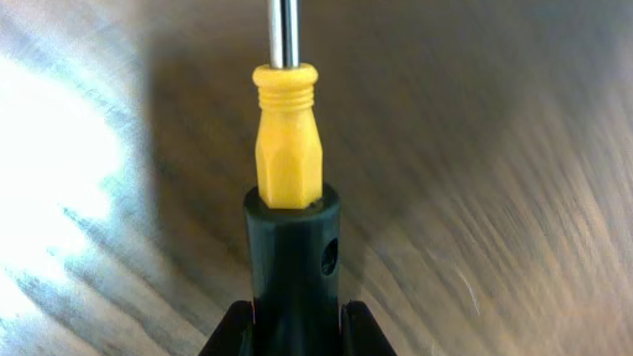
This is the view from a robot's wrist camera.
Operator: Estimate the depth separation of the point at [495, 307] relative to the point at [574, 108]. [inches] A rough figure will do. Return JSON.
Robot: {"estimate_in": 1}
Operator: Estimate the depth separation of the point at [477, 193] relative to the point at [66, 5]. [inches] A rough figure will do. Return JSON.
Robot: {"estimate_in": 2}
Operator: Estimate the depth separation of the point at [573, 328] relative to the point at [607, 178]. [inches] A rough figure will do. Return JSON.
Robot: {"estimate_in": 1}
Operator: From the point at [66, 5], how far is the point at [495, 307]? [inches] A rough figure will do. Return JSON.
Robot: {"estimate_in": 6}
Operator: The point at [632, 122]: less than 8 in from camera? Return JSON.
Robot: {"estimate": true}
